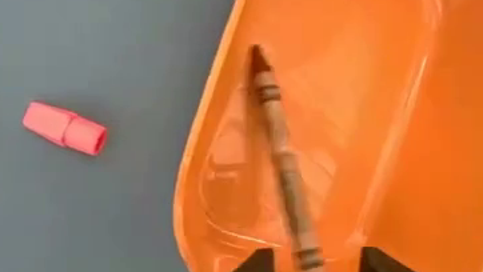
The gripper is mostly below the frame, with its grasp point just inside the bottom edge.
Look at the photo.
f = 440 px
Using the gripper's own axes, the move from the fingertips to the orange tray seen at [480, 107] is 6.5 cm to the right, 2.9 cm up and 6.9 cm forward.
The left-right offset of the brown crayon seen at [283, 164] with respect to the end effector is 0.9 cm to the left.
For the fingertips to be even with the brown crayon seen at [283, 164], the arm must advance 6.1 cm.
